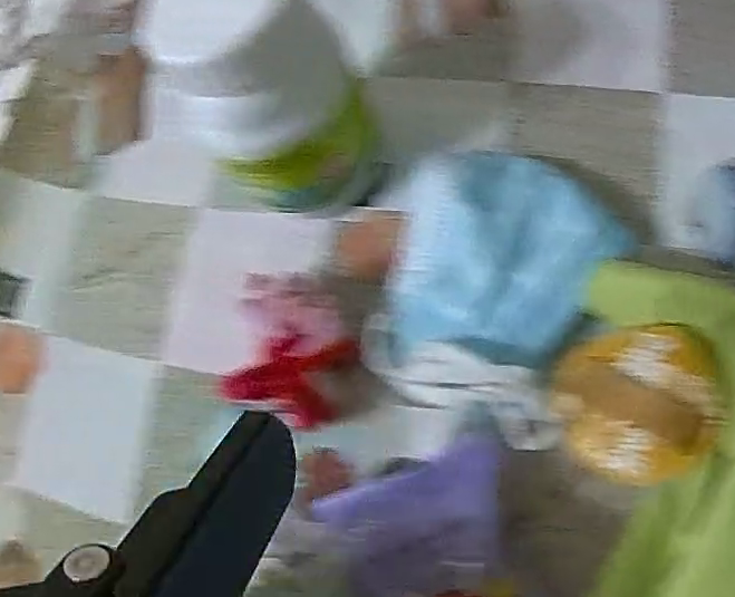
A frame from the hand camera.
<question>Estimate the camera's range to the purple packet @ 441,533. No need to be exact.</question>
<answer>About 202mm.</answer>
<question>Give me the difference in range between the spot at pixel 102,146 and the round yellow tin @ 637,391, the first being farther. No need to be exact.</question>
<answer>About 113mm.</answer>
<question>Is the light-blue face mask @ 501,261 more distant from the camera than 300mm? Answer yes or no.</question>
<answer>No.</answer>
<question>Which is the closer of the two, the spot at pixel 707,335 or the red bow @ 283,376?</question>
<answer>The spot at pixel 707,335.</answer>
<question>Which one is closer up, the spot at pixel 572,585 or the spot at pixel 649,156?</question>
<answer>The spot at pixel 572,585.</answer>
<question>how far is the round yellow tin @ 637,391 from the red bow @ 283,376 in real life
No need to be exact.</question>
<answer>About 118mm.</answer>
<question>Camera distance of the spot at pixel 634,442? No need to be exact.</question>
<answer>About 197mm.</answer>
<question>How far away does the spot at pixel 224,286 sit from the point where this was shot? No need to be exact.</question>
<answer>About 275mm.</answer>
